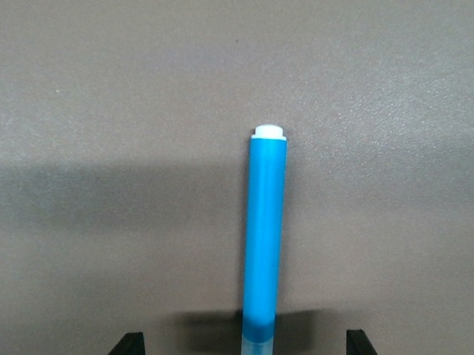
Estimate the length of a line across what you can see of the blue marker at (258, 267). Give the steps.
True size ≈ 1.5 cm
Edges: (245, 267), (278, 268)
Apparent size = √((278 − 245)² + (268 − 267)²) = 33 px
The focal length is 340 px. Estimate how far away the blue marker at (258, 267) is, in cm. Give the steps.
Distance = focal length × true size / apparent size = 340 × 1.5 / 33 = 15.5 cm
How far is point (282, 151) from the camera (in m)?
0.144
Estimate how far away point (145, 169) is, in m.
0.153
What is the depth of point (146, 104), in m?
0.149
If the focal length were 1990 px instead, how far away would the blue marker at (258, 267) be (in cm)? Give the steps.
Distance = focal length × true size / apparent size = 1990 × 1.5 / 33 = 90.5 cm
